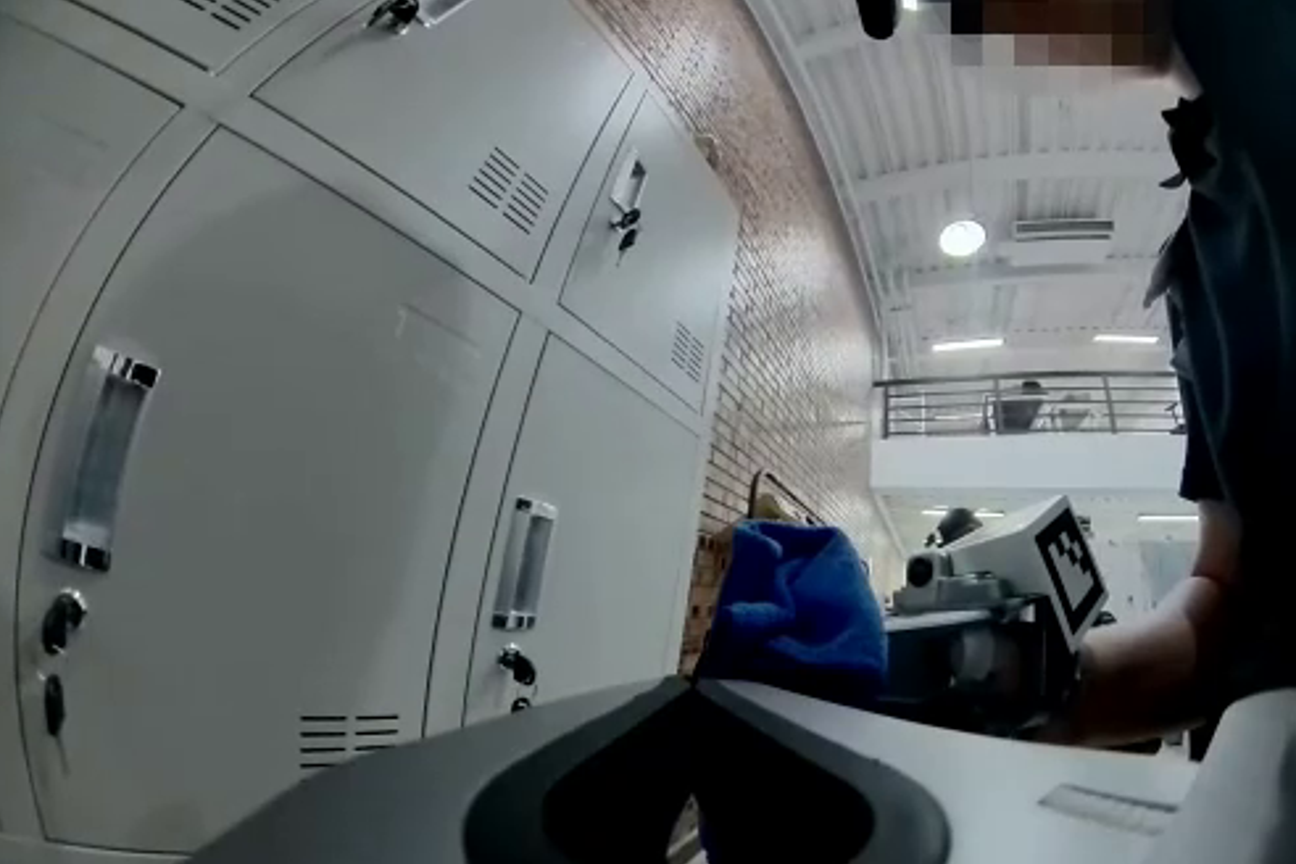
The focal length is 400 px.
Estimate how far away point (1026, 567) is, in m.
0.15
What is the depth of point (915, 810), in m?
0.05
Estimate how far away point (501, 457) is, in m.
0.29
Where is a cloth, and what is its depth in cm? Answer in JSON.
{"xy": [804, 599], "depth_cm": 12.6}
